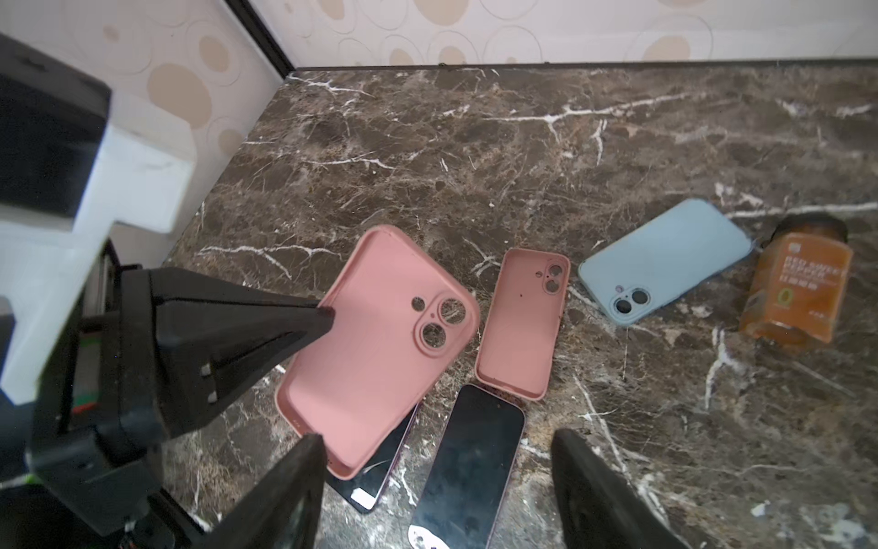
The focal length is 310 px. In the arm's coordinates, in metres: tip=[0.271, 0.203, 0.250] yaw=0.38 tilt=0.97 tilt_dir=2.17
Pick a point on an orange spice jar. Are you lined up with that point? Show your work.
Orange spice jar: pixel (800, 279)
Going straight down, the gripper lands at: (510, 439)
Gap right in the image ~ 0.244 m
Gap up in the image ~ 0.106 m
Image right, in the arm's axes = (cos(yaw), sin(yaw)) = (cos(0.38), sin(0.38)) = (0.929, 0.371)
Image up, in the arm's axes = (-sin(yaw), cos(yaw)) = (-0.371, 0.929)
Move = gap right * image right + gap up * image up = 0.244 * (0.929, 0.371) + 0.106 * (-0.371, 0.929) = (0.187, 0.189) m
New position = tip + move = (0.271, 0.203) + (0.187, 0.189) = (0.458, 0.392) m
Length of the move = sqrt(0.187**2 + 0.189**2) = 0.266 m
Lined up (within 0.02 m)? 0.266 >= 0.02, so no
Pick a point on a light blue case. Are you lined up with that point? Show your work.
Light blue case: pixel (690, 243)
Going straight down, the gripper lands at: (510, 439)
Gap right in the image ~ 0.199 m
Gap up in the image ~ 0.166 m
Image right, in the arm's axes = (cos(yaw), sin(yaw)) = (cos(0.38), sin(0.38)) = (0.929, 0.371)
Image up, in the arm's axes = (-sin(yaw), cos(yaw)) = (-0.371, 0.929)
Move = gap right * image right + gap up * image up = 0.199 * (0.929, 0.371) + 0.166 * (-0.371, 0.929) = (0.123, 0.228) m
New position = tip + move = (0.271, 0.203) + (0.123, 0.228) = (0.394, 0.431) m
Length of the move = sqrt(0.123**2 + 0.228**2) = 0.259 m
Lined up (within 0.02 m)? 0.259 >= 0.02, so no
